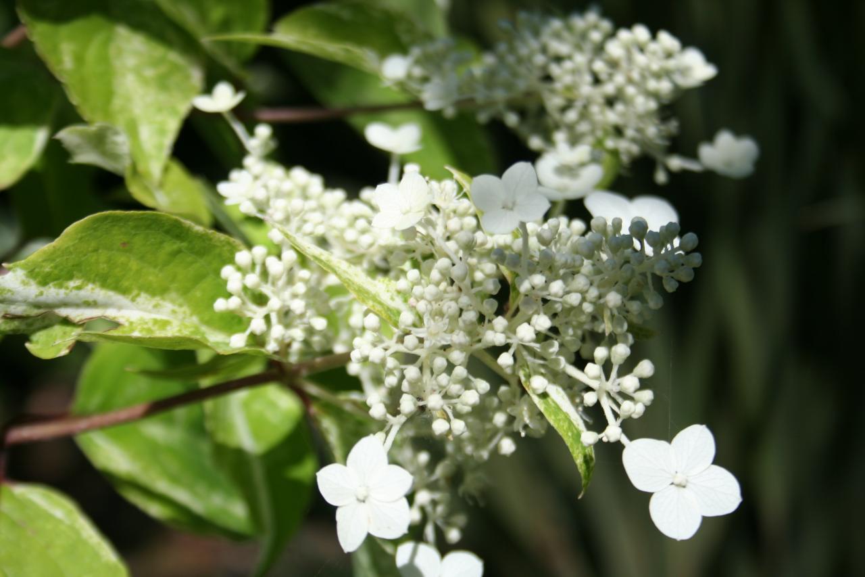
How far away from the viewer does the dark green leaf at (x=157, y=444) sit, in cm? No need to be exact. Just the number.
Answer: 37
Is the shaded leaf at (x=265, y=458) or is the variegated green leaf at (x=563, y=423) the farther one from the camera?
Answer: shaded leaf
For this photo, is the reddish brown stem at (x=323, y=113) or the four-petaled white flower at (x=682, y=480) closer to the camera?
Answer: four-petaled white flower
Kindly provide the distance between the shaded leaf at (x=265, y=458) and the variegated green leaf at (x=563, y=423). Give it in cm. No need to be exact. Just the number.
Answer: 13
